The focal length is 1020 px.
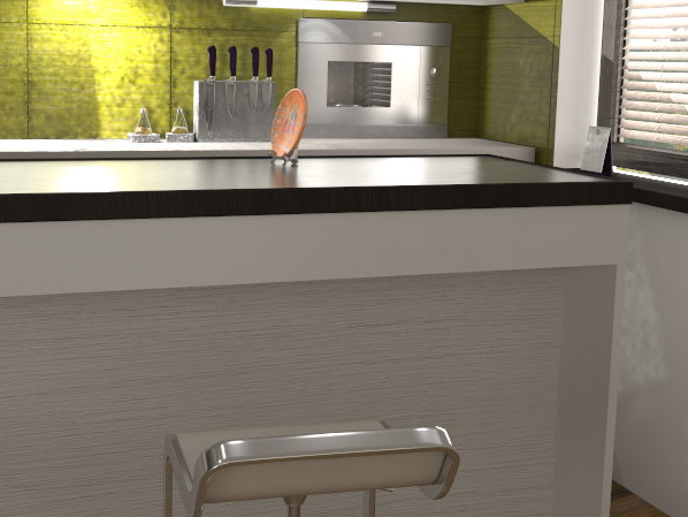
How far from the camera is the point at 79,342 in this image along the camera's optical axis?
86.3 inches

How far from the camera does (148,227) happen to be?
78.4 inches

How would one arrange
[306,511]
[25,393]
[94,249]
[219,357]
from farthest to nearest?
[306,511], [219,357], [25,393], [94,249]

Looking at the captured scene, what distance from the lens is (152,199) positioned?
1980 mm

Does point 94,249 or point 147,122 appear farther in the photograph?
point 147,122

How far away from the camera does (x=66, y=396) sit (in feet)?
7.24

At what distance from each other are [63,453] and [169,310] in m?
0.38

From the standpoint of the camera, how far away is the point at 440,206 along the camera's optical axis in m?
2.22

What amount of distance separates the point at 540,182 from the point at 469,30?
2.01 metres

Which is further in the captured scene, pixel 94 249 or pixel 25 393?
pixel 25 393

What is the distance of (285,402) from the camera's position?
7.89 ft

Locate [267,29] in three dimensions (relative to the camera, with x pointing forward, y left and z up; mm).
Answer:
(3859, 293, 879)

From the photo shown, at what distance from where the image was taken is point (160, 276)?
2.02 meters

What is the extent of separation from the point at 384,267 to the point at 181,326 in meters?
0.47

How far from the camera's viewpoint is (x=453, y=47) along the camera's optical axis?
4.17 m

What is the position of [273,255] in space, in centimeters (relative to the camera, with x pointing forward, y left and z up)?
(210, 15, 1)

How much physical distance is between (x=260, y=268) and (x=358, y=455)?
26.6 inches

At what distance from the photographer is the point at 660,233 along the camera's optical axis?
3274mm

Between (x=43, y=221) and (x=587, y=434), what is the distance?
1438 mm

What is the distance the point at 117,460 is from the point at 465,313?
90 cm

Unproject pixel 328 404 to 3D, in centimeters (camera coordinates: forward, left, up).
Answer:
(245, 4, -34)

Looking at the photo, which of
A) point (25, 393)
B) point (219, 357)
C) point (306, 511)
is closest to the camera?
point (25, 393)

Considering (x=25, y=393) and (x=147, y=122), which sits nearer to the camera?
(x=25, y=393)
